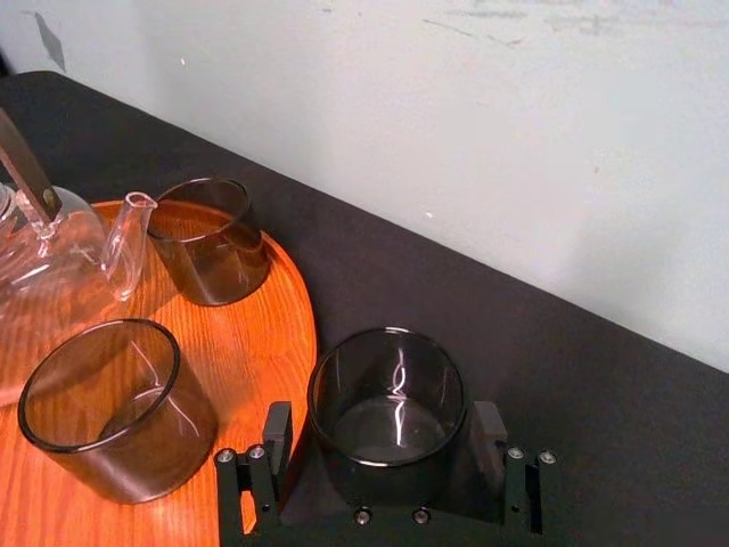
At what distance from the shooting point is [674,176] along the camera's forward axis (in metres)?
0.22

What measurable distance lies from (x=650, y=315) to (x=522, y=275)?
0.08m

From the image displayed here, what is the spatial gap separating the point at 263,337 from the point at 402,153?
0.17 metres

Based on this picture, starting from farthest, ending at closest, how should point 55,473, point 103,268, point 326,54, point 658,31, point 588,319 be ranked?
point 326,54 → point 588,319 → point 103,268 → point 55,473 → point 658,31

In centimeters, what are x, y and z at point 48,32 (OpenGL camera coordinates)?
(-45.4, 35.3, -63.4)

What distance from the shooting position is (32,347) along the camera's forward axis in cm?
23.8

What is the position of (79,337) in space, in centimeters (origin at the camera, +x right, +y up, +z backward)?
(-13.6, -2.7, -20.9)

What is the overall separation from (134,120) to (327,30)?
0.36m

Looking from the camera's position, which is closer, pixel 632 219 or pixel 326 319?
pixel 632 219

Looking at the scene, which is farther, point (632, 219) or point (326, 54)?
point (326, 54)

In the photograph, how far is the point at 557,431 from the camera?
22.9 cm

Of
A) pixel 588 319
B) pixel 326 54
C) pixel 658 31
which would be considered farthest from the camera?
pixel 326 54

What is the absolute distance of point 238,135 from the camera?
1.512 ft

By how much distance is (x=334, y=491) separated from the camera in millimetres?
212

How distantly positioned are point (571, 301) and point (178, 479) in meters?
0.26

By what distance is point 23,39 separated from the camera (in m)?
0.72

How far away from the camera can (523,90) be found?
0.24 m

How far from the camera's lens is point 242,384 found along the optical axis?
256 millimetres

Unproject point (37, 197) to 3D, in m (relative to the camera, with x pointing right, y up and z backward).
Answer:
(-0.168, 0.042, -0.226)

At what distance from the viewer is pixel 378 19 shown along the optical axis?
0.28 metres

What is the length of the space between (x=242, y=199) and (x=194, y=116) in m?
0.26

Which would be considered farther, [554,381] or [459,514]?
[554,381]
